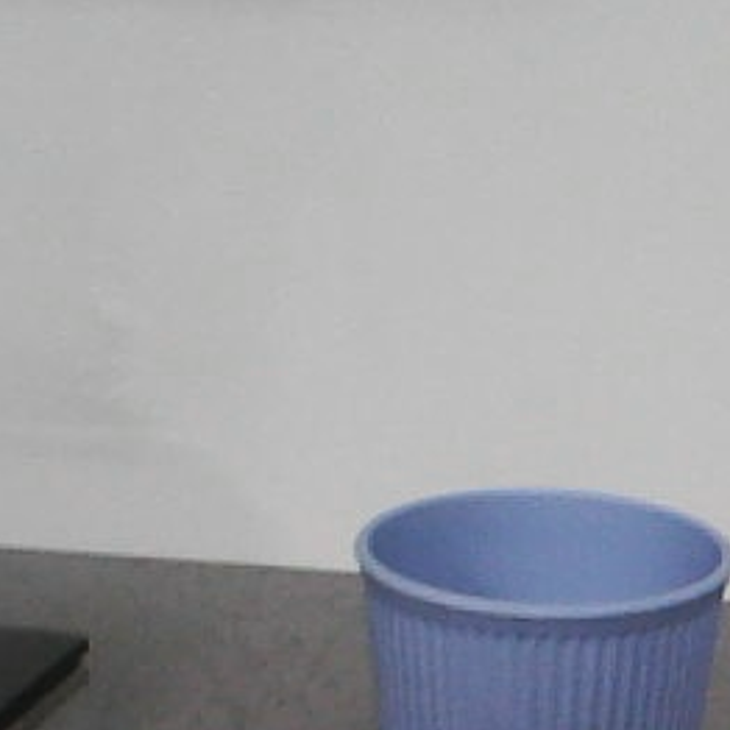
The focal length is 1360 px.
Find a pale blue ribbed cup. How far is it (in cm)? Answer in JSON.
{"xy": [541, 619], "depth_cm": 25.7}
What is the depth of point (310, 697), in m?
0.466
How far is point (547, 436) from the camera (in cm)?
56.9
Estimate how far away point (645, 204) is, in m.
0.539
